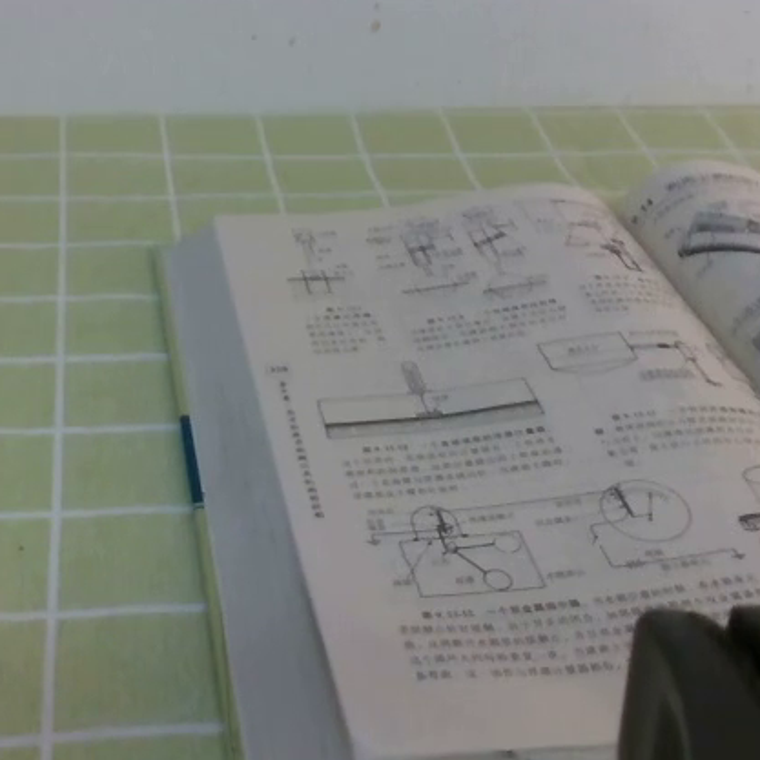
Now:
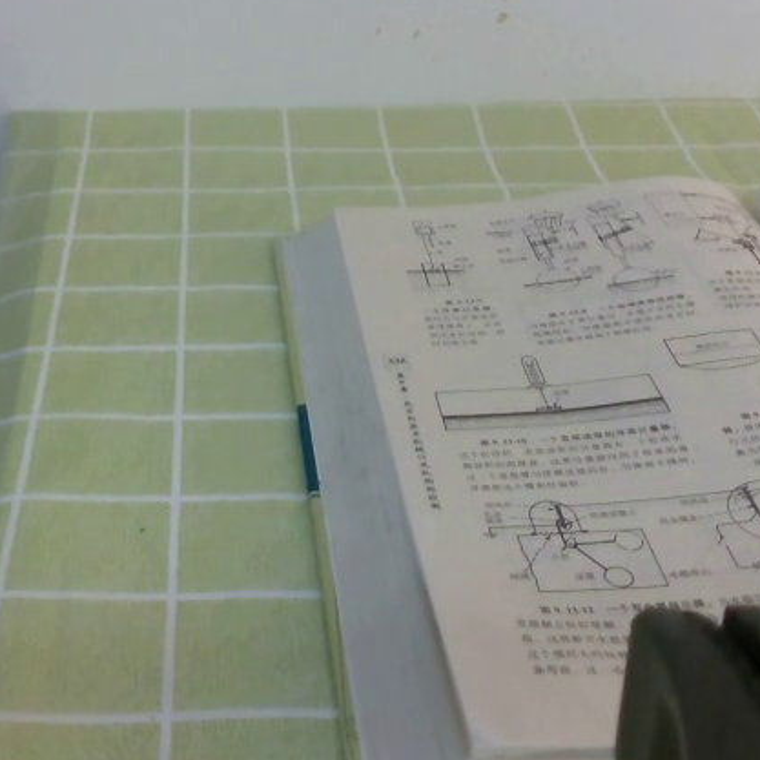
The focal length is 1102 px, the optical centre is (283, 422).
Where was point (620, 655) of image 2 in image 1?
[500, 657]
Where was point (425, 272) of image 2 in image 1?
[306, 279]
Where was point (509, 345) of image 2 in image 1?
[389, 351]
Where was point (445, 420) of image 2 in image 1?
[328, 428]
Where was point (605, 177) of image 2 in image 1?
[481, 185]
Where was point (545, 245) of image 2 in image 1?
[423, 251]
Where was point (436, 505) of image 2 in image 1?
[319, 514]
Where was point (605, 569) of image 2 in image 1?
[485, 572]
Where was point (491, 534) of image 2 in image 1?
[374, 542]
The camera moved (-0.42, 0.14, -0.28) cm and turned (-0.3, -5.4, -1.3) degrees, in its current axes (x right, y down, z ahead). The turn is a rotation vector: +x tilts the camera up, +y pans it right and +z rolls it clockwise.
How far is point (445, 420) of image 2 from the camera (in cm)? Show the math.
In image 1: (328, 428)
Lens distortion: small
Without the rotation = (328, 428) rotated by (0.3, 5.4, 1.3) degrees = (433, 424)
Disparity in x = 433 − 445 = -12 px
Pixels from centre = 433 − 283 = 150 px
Depth = (focal length × move right − pixels from centre × move ahead) ÷ disparity = (1102 × (-0.42) − 150 × (-0.28)) ÷ (-12) = (-462.84 − (-42)) ÷ (-12) = -420.84 ÷ (-12) = 35.1 cm
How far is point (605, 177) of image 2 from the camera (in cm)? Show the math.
In image 1: (481, 185)
Lens distortion: small
Without the rotation = (481, 185) rotated by (0.3, 5.4, 1.3) degrees = (596, 180)
Disparity in x = 596 − 605 = -9 px, too small to triangulate
Estimated depth ≈ 51.6 cm
